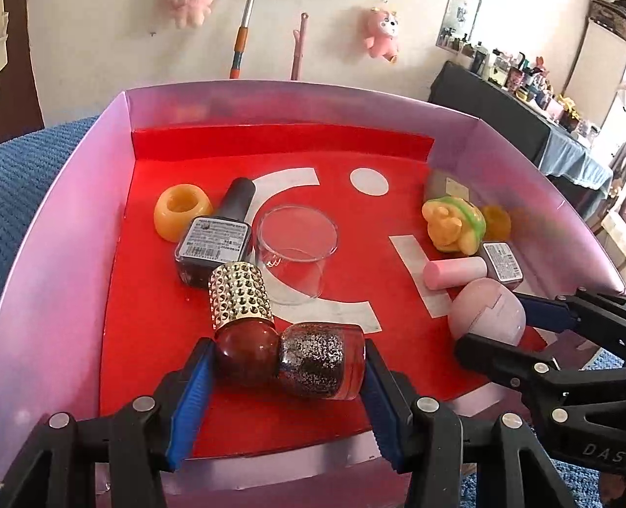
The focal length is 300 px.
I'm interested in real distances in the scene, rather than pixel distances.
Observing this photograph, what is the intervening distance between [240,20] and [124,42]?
0.443m

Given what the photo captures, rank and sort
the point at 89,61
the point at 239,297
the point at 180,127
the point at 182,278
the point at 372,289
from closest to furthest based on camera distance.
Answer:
1. the point at 239,297
2. the point at 182,278
3. the point at 372,289
4. the point at 180,127
5. the point at 89,61

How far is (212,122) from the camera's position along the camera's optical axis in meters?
0.195

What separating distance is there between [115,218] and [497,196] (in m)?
0.308

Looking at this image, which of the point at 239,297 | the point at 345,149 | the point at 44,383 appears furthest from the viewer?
the point at 345,149

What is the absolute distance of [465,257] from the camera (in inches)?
7.36

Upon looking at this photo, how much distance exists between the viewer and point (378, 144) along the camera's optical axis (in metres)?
0.247

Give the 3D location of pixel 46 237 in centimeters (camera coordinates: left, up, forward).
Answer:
(9.2, 0.7, 7.5)

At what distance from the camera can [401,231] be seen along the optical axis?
8.06 inches

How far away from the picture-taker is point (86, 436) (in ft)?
0.175

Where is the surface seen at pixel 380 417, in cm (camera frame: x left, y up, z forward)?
(-2.2, -5.0, 8.2)

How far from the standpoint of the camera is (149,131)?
0.180 meters

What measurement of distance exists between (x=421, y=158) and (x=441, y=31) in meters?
1.375

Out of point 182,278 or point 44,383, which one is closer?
point 44,383

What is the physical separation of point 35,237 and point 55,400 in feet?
0.180

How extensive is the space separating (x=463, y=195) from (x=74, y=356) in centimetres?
26.6

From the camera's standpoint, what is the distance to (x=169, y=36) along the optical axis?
80.7 cm

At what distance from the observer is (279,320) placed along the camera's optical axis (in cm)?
14.1

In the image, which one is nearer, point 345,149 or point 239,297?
point 239,297

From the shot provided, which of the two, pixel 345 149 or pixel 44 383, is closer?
pixel 44 383

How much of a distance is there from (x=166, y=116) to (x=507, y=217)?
0.907ft

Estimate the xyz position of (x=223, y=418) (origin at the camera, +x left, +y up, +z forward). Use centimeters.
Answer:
(3.4, -6.6, 10.3)

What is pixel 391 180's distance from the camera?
9.47 inches
